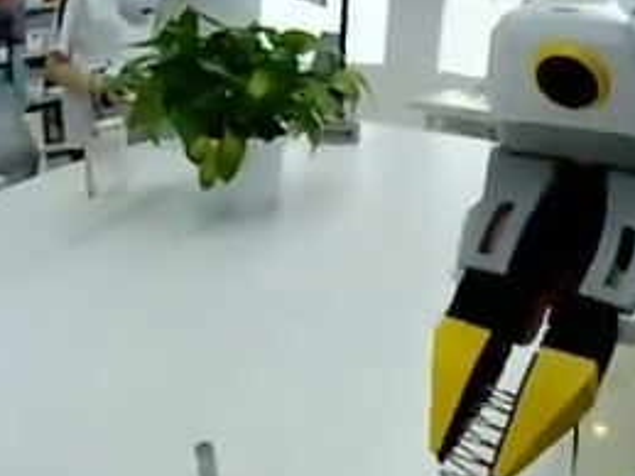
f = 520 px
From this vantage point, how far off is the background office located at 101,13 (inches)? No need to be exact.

52 inches

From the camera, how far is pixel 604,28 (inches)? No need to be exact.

6 inches

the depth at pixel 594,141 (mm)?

173 millimeters

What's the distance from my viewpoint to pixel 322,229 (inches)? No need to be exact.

31 inches

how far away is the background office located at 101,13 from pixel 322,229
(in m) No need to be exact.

1.06 meters

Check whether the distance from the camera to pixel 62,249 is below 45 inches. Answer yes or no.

yes

